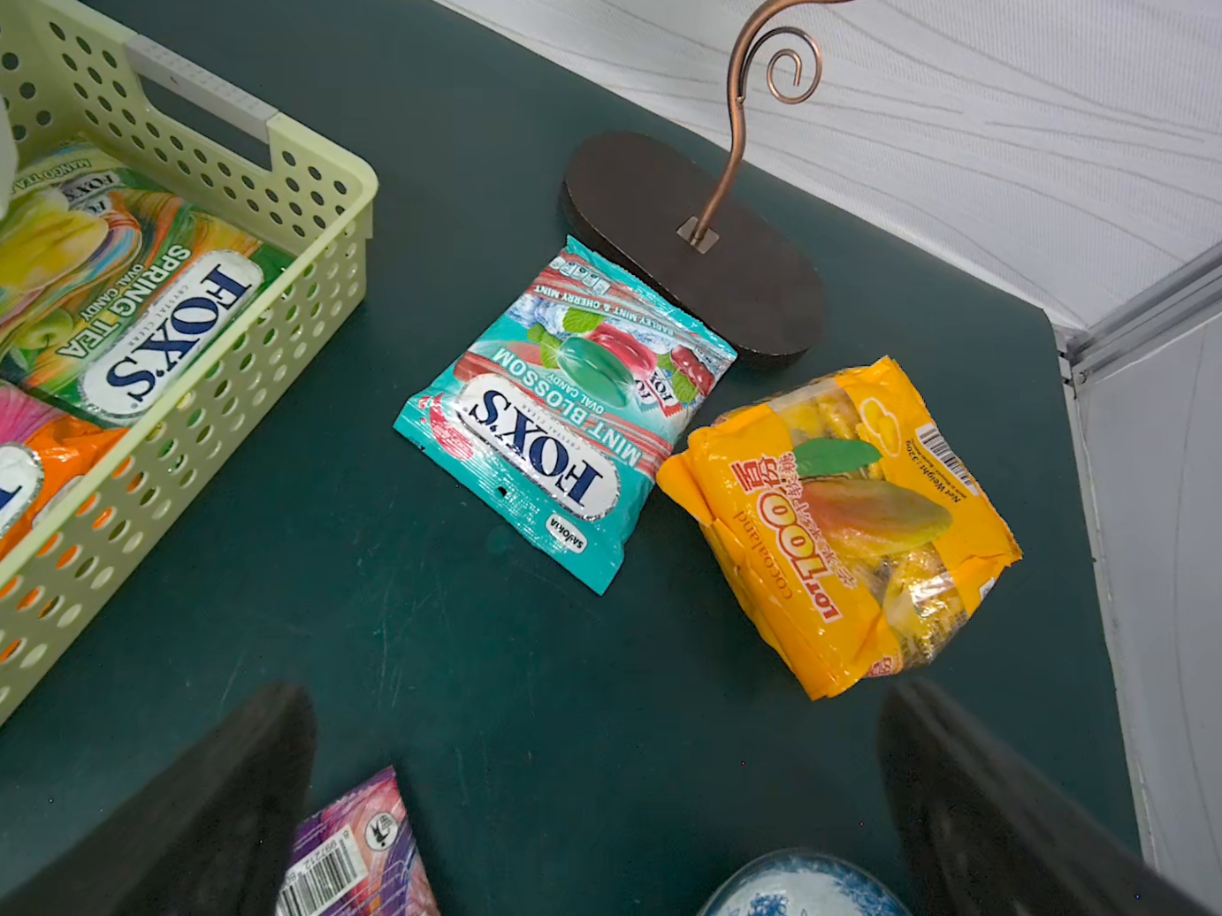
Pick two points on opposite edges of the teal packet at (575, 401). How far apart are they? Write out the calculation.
Physical span ≈ 12.5 cm
Edge pixels: (485, 333), (659, 465)
Span in the image = √((659 − 485)² + (465 − 333)²) = 218 px
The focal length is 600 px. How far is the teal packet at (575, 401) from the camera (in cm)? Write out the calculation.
Distance from the camera = focal length × physical span / span in the image = 600 × 12.5 / 218 = 34.4 cm
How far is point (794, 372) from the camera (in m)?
0.434
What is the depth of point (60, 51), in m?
0.303
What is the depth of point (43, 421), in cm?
25.1
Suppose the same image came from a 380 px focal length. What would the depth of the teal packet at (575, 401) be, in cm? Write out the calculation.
Distance from the camera = focal length × physical span / span in the image = 380 × 12.5 / 218 = 21.8 cm
